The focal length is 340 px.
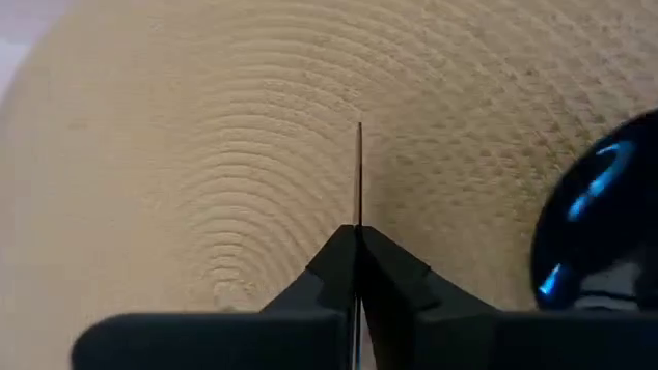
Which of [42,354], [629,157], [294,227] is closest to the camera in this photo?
[629,157]

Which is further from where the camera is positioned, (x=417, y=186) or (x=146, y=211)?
(x=146, y=211)

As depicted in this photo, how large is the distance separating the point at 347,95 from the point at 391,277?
73 mm

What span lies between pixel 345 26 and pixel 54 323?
21.6cm

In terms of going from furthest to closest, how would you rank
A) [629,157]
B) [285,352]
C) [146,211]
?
[146,211] → [629,157] → [285,352]

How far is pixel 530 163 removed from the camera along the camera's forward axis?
0.10 m

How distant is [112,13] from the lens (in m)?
0.17

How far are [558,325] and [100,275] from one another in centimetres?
19.7

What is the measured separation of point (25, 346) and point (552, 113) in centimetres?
28.5

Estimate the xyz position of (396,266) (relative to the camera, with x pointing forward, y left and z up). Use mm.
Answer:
(75, -15, -18)

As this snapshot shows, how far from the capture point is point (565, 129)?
0.10 metres

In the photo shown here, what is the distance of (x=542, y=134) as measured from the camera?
0.327 ft

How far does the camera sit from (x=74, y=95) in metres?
0.18

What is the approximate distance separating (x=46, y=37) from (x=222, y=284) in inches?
6.88

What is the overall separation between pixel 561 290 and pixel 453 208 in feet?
0.12

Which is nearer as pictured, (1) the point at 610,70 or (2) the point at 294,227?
(1) the point at 610,70

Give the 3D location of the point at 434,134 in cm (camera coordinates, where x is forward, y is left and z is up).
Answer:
(11.1, -3.4, 1.7)

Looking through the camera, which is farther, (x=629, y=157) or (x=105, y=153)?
(x=105, y=153)

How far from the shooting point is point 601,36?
0.10 m

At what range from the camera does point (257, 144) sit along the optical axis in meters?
0.14

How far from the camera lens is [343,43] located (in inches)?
4.83

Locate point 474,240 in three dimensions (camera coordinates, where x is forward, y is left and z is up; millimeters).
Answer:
(106, -46, -18)

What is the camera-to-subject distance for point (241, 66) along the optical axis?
139 millimetres
